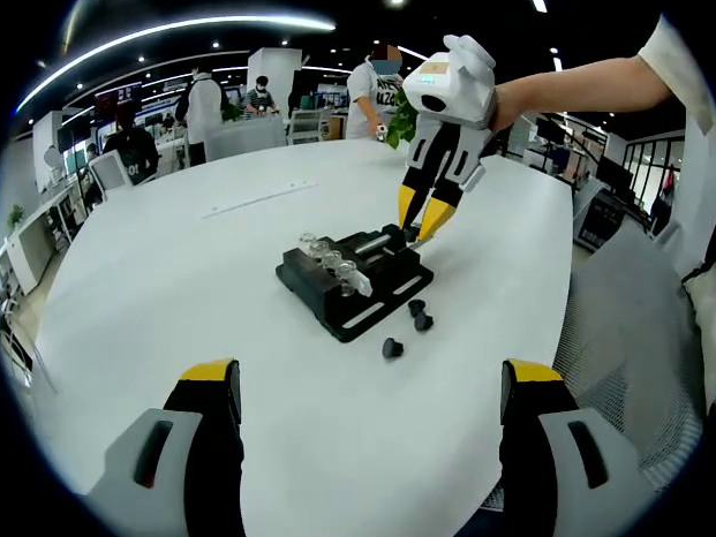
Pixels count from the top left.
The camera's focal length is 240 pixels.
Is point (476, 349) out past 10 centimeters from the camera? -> Yes
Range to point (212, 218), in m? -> It's 0.413 meters away.
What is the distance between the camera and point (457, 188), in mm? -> I'd estimate 209 millimeters.
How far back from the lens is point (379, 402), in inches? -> About 6.7 inches from the camera.
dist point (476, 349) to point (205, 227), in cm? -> Best guess: 46.1 centimeters.
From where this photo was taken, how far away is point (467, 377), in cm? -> 18.6 centimeters from the camera.
